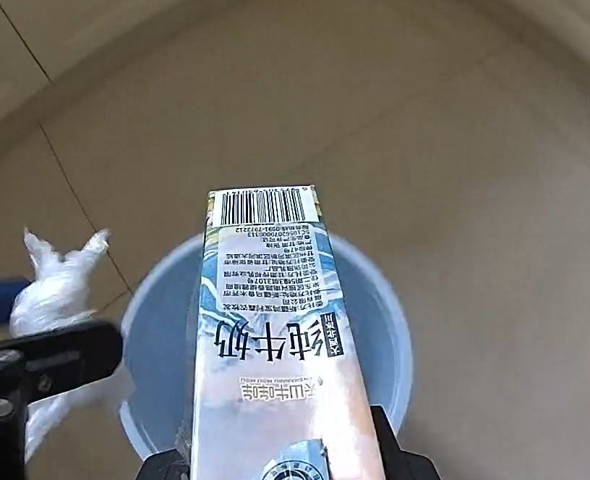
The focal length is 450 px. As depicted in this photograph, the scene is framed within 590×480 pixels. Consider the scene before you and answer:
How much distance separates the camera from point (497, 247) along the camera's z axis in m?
0.60

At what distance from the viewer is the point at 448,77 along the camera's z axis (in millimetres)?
758

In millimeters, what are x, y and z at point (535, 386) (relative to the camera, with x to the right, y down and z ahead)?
(322, 183, 508)

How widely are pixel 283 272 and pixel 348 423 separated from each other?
50 millimetres

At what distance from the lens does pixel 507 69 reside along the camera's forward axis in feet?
2.50

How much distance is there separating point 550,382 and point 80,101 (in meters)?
0.96

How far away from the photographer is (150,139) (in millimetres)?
747

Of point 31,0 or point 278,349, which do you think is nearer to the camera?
point 278,349

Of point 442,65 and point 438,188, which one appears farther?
point 442,65

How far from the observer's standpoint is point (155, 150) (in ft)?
2.41

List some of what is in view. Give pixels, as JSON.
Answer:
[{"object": "wrap", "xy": [50, 302]}]

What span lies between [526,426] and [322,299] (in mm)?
525

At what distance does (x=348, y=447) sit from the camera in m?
0.08

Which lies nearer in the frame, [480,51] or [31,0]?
[31,0]

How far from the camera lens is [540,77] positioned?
74.8 centimetres

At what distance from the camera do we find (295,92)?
762mm

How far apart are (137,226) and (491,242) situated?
534 millimetres

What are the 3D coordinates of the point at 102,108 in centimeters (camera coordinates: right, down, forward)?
(-37.2, -26.9, 79.7)
